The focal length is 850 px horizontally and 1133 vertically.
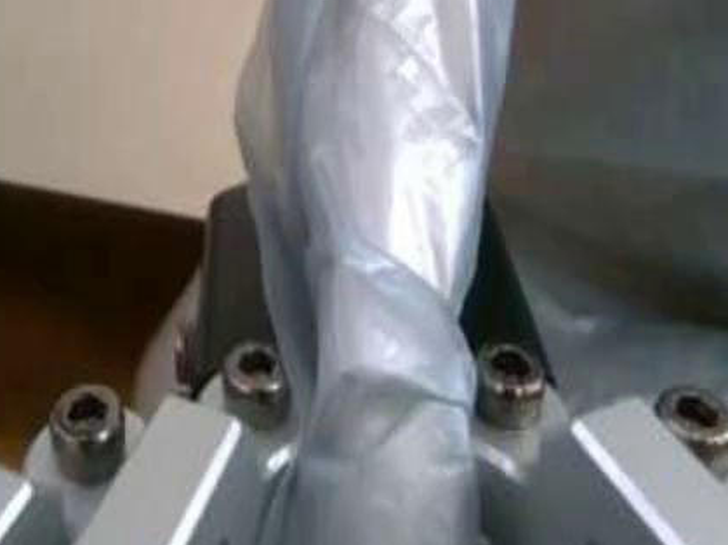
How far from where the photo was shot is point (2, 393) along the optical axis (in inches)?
20.62

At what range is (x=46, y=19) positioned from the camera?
0.289 metres

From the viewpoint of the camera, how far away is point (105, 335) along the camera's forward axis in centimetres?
59.2

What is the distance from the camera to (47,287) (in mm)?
597
